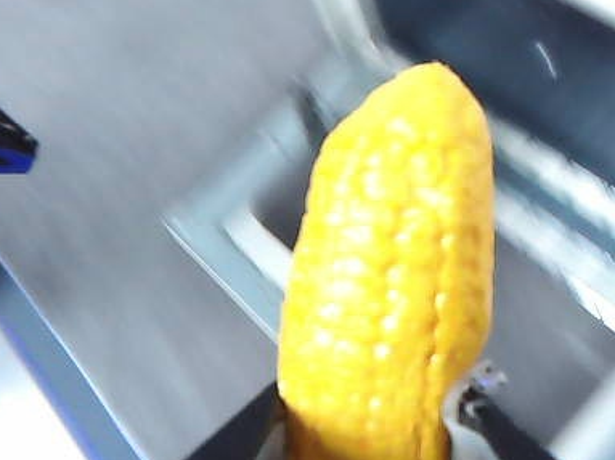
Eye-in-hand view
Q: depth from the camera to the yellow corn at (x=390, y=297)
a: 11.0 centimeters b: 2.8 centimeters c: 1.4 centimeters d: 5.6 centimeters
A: a
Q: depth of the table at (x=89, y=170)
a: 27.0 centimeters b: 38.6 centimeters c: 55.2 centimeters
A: c
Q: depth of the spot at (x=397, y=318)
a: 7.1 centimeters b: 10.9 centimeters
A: b
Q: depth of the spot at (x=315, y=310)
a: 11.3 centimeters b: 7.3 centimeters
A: a
